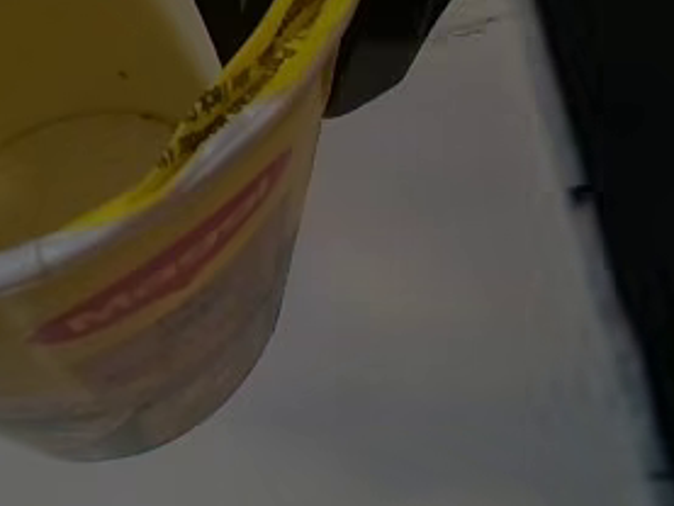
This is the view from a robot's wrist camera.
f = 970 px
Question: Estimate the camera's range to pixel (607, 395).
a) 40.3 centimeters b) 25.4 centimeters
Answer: a) 40.3 centimeters

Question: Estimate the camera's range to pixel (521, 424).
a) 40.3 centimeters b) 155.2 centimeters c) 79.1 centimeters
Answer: a) 40.3 centimeters

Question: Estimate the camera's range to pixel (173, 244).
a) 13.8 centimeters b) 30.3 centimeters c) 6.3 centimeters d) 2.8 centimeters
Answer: c) 6.3 centimeters

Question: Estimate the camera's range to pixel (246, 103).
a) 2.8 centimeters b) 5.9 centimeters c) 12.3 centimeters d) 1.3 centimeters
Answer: b) 5.9 centimeters

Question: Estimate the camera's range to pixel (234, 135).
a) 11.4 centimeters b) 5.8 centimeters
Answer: b) 5.8 centimeters

